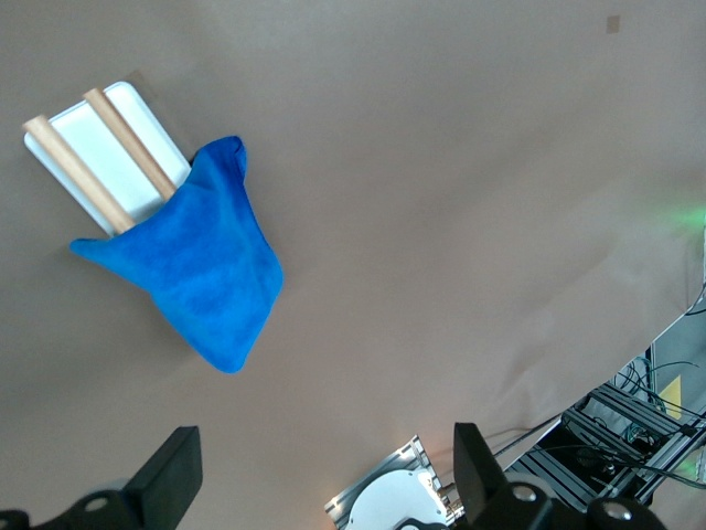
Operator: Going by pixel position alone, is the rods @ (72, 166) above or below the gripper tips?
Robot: above
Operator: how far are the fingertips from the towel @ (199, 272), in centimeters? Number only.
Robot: 23.6
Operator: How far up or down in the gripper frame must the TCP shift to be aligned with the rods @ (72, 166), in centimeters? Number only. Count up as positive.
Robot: 12.2
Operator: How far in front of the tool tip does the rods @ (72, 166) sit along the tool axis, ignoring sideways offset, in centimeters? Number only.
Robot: 14.0
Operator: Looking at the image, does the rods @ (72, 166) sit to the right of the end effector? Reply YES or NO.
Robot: NO
